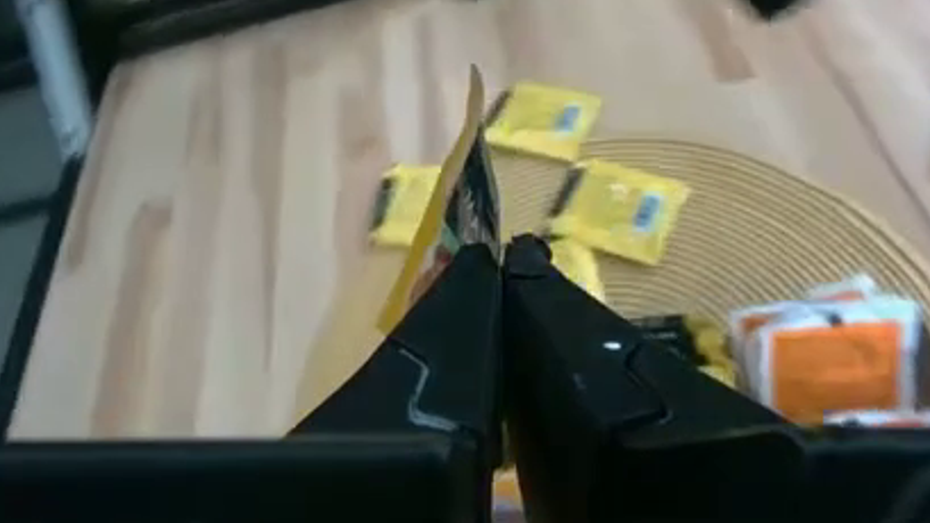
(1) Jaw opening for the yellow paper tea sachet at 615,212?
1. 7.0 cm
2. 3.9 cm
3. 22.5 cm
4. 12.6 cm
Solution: 1.
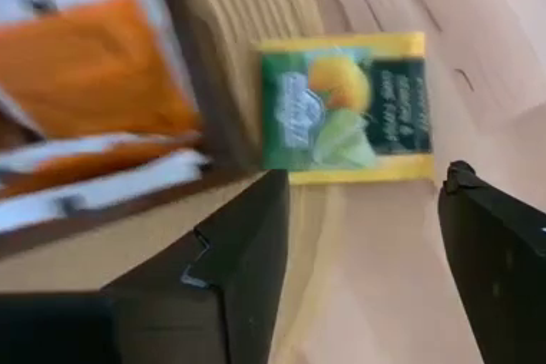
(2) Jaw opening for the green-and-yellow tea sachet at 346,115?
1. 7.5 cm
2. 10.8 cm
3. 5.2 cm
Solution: 1.
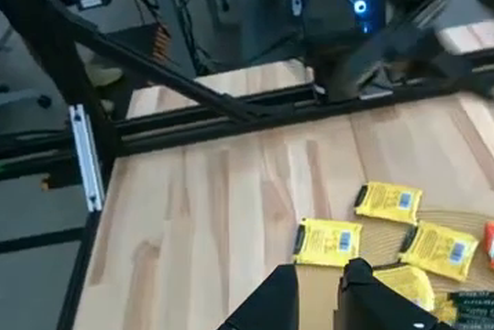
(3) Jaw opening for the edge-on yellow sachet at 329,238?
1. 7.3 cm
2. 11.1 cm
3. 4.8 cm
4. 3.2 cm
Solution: 1.
